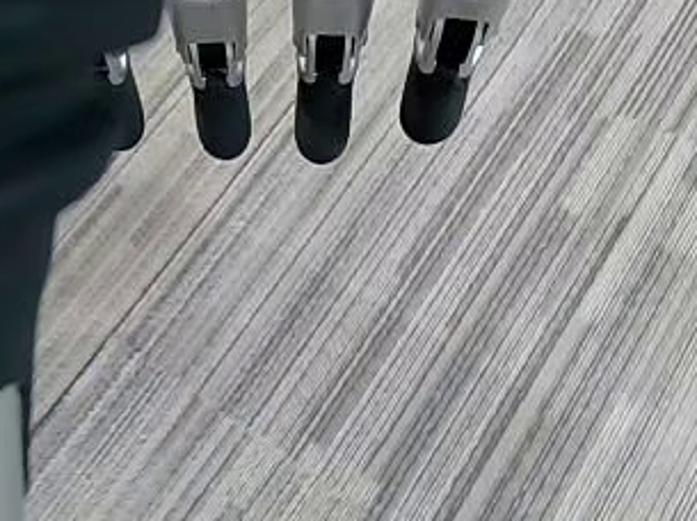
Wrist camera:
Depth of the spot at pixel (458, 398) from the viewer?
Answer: 0.592 meters.
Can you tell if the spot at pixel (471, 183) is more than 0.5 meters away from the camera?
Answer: Yes.
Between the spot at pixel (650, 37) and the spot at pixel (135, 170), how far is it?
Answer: 0.506 meters.
